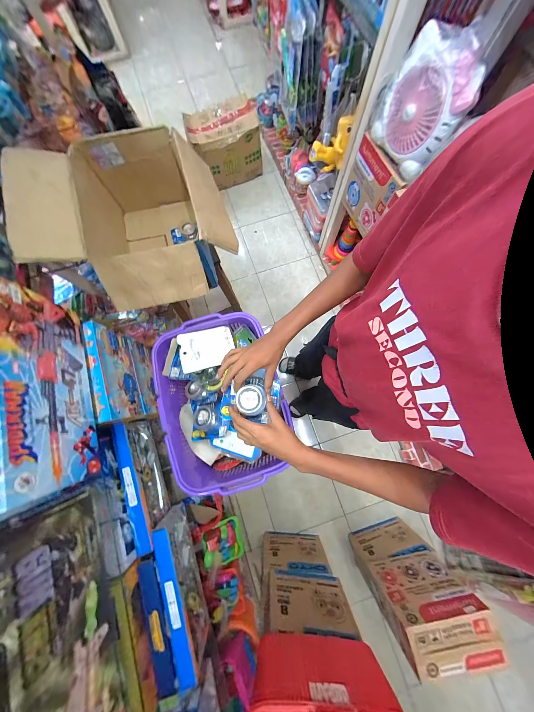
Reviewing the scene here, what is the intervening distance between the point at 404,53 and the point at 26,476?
136.6 centimetres

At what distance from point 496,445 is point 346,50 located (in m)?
1.452

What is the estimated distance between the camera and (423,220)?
223 mm

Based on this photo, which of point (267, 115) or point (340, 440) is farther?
point (267, 115)

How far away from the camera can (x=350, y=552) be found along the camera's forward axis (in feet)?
4.615

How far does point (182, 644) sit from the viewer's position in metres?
0.600

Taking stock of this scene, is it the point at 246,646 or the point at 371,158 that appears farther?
the point at 246,646

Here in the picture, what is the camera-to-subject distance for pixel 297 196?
166.7cm

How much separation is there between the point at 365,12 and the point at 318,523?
2262 mm

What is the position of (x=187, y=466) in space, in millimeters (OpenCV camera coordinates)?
(-209, 290, 592)

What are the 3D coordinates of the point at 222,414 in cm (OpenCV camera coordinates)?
(-9.6, 12.7, 48.9)

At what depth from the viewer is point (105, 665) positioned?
16.69 inches

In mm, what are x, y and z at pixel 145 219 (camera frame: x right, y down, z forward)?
(-468, -524, 869)

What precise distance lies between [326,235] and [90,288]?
142.9 centimetres

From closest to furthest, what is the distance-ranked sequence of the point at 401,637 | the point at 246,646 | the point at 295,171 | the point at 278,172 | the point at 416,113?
the point at 416,113, the point at 401,637, the point at 246,646, the point at 295,171, the point at 278,172

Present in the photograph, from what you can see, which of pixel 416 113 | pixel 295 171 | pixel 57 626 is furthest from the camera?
pixel 295 171

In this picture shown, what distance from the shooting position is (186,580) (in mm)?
690

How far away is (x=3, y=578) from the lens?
0.330 m

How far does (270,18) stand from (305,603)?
2740 millimetres

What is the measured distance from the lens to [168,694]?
56.4 centimetres

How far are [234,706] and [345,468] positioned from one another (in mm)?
1132

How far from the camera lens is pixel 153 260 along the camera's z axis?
1.943 ft

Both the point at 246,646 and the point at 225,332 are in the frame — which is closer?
the point at 225,332
